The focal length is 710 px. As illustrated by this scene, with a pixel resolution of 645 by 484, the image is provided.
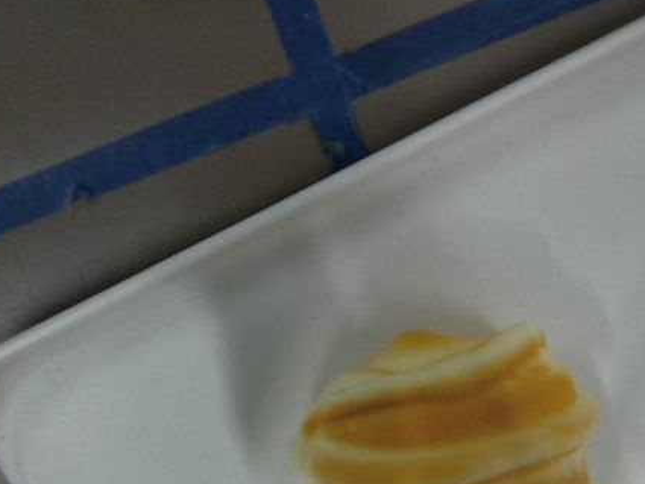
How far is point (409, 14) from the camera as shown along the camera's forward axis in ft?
0.513

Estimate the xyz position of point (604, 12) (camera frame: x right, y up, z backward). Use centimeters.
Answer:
(6.2, 5.0, -15.7)

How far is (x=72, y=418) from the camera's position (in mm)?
165

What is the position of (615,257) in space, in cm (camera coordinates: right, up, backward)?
(6.7, -0.4, -16.3)

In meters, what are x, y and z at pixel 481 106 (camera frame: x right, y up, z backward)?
(0.034, 0.029, -0.152)

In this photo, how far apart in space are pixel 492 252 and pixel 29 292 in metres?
0.107

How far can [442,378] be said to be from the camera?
13.5cm

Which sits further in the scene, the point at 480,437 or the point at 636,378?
the point at 636,378

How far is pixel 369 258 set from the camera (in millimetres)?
161

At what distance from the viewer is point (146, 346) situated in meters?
0.163

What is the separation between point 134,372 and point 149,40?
0.246 ft

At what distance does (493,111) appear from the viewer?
15.4 centimetres

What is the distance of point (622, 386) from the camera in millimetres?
167

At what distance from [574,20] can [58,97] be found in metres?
0.115

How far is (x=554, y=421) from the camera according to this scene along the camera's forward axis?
135 millimetres

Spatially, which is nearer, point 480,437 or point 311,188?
point 480,437

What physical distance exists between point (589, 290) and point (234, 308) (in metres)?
0.082

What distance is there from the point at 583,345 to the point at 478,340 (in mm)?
39

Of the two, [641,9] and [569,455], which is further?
[641,9]

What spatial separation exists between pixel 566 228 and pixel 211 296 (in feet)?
0.271

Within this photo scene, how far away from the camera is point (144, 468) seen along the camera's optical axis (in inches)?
6.59
